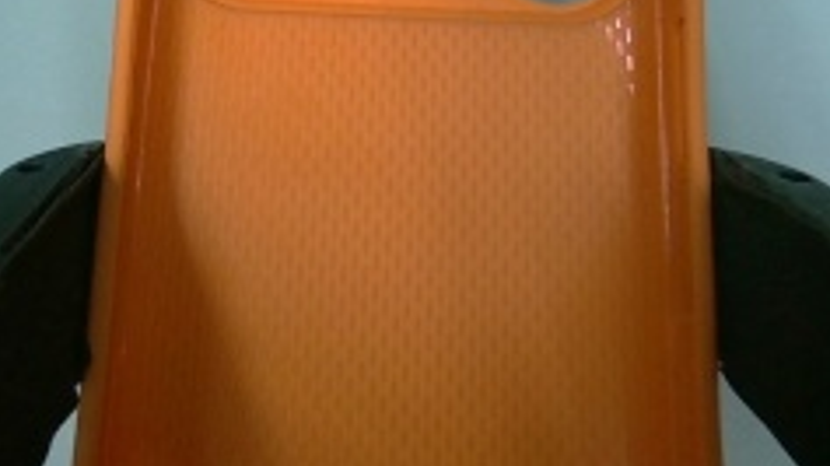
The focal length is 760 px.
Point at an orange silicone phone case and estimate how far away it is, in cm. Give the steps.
Location: (400, 317)
Endpoints: (110, 129), (702, 129)
Size in pixels = 702 − 110 = 592 px
Actual size ≈ 6.8 cm
Distance = focal length × actual size / size in pixels = 760 × 6.8 / 592 = 8.7 cm
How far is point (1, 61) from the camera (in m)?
0.173
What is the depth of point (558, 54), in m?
0.094
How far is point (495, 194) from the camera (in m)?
0.090
